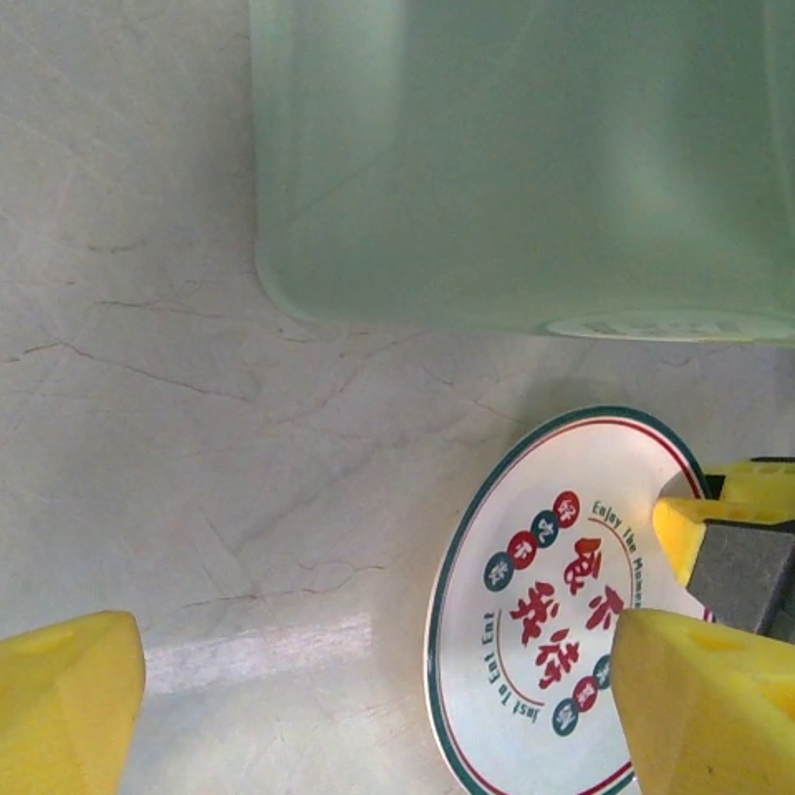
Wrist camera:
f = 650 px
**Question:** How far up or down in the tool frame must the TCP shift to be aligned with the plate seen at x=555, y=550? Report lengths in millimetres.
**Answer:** 114 millimeters down.

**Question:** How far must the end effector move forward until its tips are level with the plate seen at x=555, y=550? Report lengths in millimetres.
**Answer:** 161 millimeters.

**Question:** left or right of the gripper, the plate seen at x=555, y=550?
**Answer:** Right.

